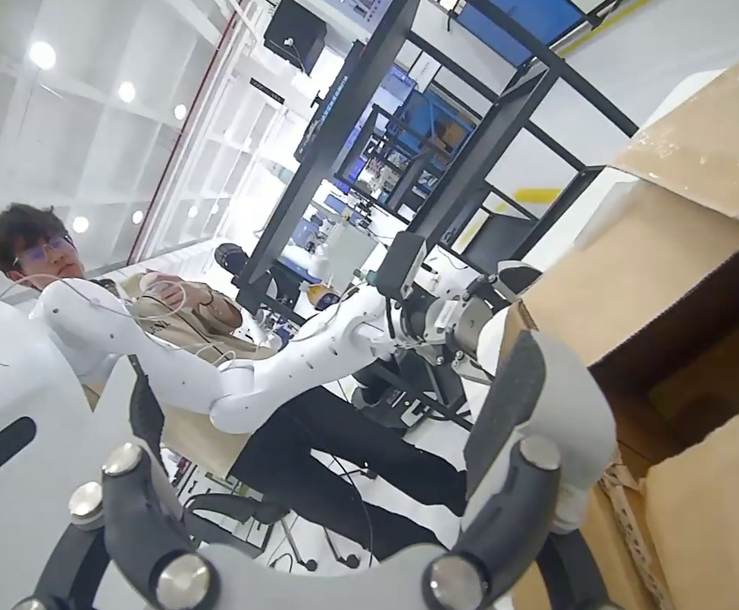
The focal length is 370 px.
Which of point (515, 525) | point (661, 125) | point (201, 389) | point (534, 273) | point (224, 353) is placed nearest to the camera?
point (515, 525)

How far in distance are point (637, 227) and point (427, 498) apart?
3.496 ft

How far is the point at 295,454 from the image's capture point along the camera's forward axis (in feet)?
2.791

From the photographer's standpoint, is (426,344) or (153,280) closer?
(426,344)

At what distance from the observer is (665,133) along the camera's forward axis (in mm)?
262

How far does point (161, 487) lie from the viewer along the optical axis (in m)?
0.072

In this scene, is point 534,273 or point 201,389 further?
point 201,389

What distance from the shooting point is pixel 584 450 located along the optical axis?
80 mm

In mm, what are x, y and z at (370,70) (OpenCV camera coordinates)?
(-1, -520, 832)

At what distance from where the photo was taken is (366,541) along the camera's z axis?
88.5cm

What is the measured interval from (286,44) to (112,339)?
13.890 ft

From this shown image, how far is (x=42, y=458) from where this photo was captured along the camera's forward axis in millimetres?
262

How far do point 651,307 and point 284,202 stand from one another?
0.753m

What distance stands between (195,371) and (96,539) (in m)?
0.539

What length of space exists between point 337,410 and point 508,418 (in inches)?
37.30

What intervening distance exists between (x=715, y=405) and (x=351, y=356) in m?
0.390

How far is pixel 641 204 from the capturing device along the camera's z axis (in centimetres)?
27.2

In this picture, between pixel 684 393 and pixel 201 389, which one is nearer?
pixel 684 393

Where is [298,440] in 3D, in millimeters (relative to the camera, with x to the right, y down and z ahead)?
(-181, 348, 874)

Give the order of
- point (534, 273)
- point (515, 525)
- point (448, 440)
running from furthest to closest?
point (448, 440), point (534, 273), point (515, 525)

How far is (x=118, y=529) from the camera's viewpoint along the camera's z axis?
59mm

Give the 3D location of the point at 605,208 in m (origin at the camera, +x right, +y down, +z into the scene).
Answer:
(0.186, -0.074, 0.300)

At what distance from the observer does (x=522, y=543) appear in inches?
2.46
